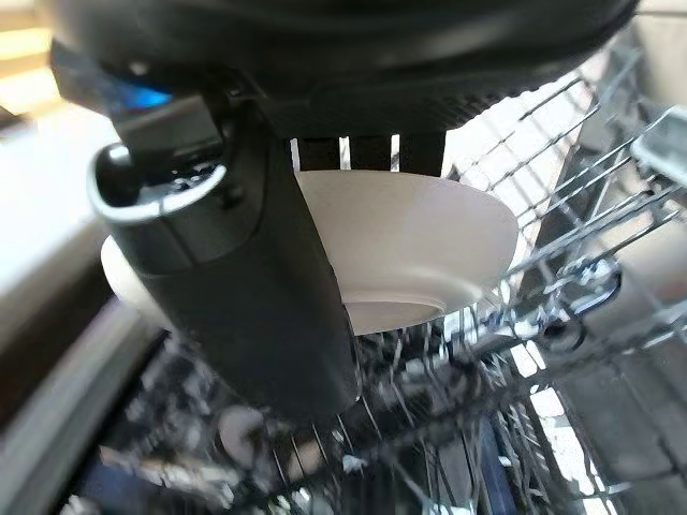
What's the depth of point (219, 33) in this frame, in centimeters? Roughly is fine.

4 centimeters

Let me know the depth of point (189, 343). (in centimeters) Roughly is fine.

7 centimeters

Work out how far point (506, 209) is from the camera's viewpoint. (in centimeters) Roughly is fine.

10 centimeters

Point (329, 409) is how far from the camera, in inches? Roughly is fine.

4 inches

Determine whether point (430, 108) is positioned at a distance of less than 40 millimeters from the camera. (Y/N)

N

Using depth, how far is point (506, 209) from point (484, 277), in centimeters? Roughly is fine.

2 centimeters

